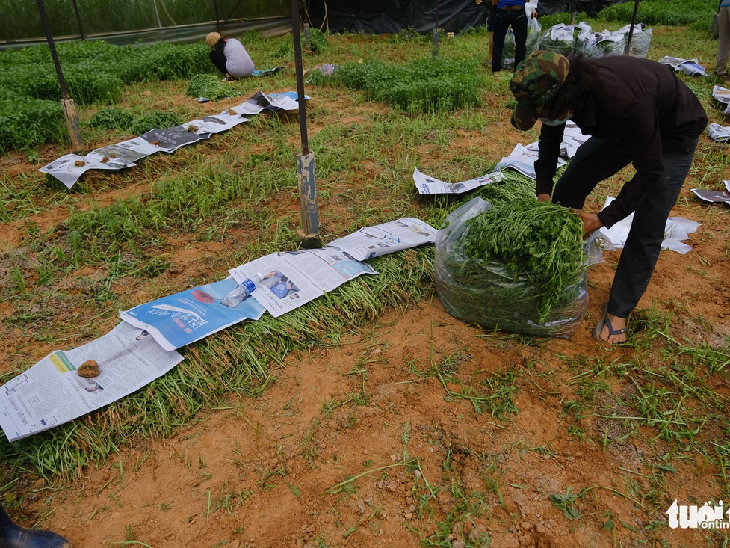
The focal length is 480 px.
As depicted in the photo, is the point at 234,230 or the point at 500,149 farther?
the point at 500,149

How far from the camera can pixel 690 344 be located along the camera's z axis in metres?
2.51

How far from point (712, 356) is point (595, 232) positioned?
886 millimetres

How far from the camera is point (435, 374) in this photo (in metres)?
2.36

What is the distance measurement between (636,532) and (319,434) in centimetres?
126

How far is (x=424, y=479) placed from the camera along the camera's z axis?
1886mm

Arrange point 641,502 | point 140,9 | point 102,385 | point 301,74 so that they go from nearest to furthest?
point 641,502 → point 102,385 → point 301,74 → point 140,9

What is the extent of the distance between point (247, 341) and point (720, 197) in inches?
155

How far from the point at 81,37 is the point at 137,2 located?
52.7 inches

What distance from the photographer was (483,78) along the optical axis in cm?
665

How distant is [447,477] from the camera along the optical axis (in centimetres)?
190

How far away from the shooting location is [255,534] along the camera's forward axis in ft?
5.68

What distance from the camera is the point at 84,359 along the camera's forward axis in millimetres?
2250

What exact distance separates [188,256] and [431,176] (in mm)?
2119

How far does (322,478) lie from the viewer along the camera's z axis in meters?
1.91

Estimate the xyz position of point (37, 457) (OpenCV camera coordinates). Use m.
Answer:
(-1.34, 0.75, 1.99)

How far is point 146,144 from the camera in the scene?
4.55 m

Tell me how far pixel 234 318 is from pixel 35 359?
3.24ft

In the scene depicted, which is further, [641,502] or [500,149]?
[500,149]

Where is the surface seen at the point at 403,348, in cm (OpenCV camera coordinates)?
(21, 40, 253)

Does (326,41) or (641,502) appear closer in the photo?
(641,502)

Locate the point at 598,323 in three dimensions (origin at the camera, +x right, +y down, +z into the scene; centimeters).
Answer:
(132, 28, 267)

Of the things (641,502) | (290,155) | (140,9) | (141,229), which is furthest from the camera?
(140,9)
